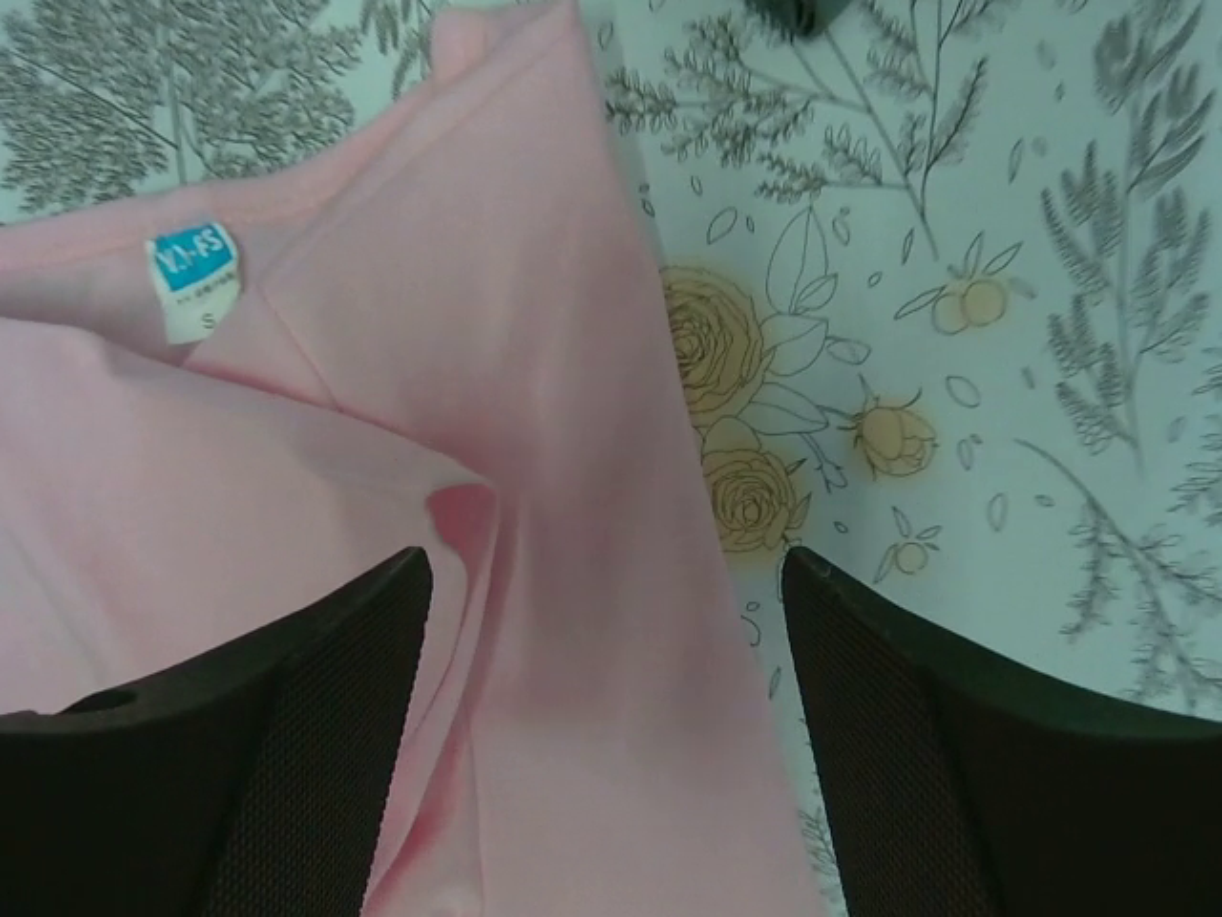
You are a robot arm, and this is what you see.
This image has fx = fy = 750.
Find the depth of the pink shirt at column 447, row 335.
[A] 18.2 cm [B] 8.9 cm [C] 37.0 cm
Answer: [A]
